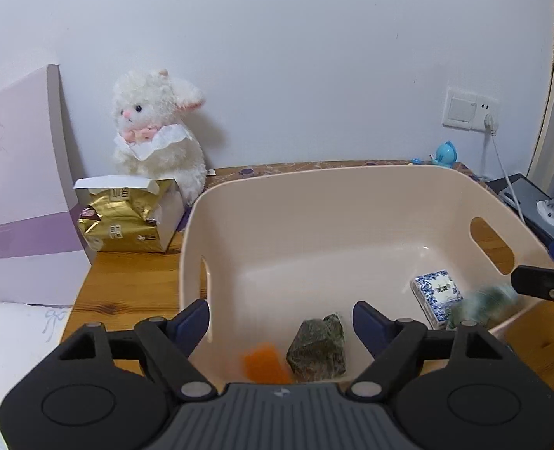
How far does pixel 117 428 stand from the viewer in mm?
40

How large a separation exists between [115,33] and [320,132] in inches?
17.12

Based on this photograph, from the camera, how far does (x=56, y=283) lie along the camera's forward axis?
0.526 m

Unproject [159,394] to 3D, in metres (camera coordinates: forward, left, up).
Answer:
(0.054, 0.027, -0.039)

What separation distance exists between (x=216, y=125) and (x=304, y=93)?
0.170 meters

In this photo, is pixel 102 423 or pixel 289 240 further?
pixel 289 240

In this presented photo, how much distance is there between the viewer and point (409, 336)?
8.3 cm

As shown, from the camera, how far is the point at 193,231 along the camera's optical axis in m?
0.220

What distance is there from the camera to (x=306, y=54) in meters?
0.440

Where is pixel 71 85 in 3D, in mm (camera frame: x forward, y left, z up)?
(402, 393, 270)

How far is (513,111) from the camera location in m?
0.504

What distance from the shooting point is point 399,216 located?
0.319 meters

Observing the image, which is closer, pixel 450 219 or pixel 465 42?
pixel 450 219

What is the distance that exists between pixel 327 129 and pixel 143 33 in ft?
1.269

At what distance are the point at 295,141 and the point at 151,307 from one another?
0.392 meters

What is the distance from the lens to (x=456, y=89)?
480mm

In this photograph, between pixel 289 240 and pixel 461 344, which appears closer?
pixel 461 344

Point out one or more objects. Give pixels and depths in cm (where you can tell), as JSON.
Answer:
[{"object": "pale purple board", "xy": [14, 183]}, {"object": "orange scrunchie", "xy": [264, 363], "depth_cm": 23.1}, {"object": "beige plastic basket", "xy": [266, 199], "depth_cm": 28.3}, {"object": "gold-wrapped open box", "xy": [125, 219], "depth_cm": 34.7}, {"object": "blue-and-white patterned box", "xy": [436, 295], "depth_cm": 25.9}, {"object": "blurred green plaid scrunchie", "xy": [483, 301]}]
